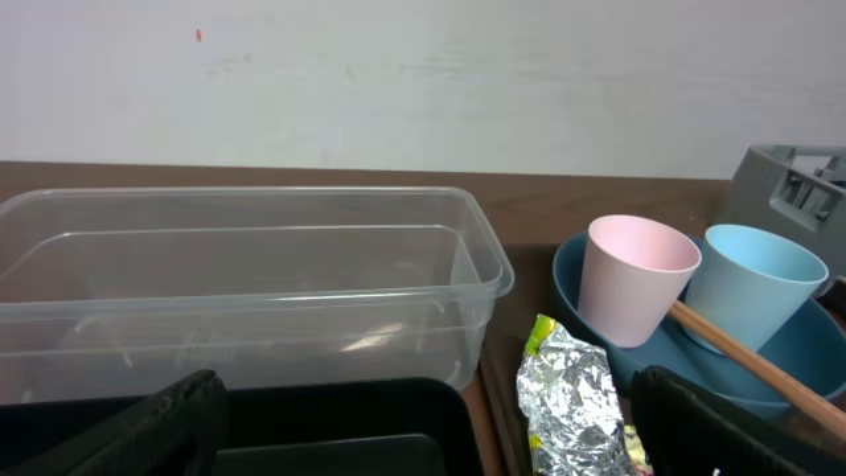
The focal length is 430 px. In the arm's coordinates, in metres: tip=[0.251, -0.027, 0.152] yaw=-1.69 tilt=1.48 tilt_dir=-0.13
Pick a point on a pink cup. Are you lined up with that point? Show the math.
Pink cup: pixel (627, 296)
Where the gripper would land if lowered vertically: below the image
Error right in the image ≈ 0.148 m
Error up in the image ≈ 0.168 m
Image right, in the arm's axes = (cos(yaw), sin(yaw)) = (cos(-1.69), sin(-1.69)) = (-0.119, -0.993)
Image up, in the arm's axes = (-sin(yaw), cos(yaw)) = (0.993, -0.119)
Move = error right × image right + error up × image up = 0.148 × (-0.119, -0.993) + 0.168 × (0.993, -0.119) = (0.149, -0.167) m
New position = tip + move = (0.251, -0.027) + (0.149, -0.167) = (0.400, -0.194) m
Length of the move = √(0.149² + (-0.167)²) = 0.224 m
Lined up (within 0.02 m)? 0.224 ≥ 0.02, so no
